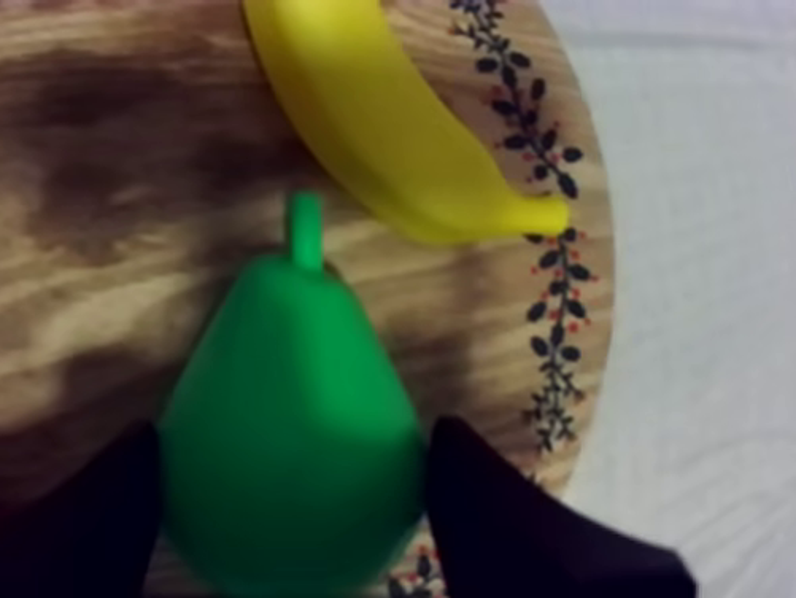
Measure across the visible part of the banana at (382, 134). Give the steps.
Real size ≈ 3.2 cm
Edges: (335, 178), (432, 89)
Size in the image = sqrt((432 - 335)^2 + (178 - 89)^2) = 132 px
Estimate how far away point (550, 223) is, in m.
0.160
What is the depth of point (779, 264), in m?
0.212
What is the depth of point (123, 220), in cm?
15.2
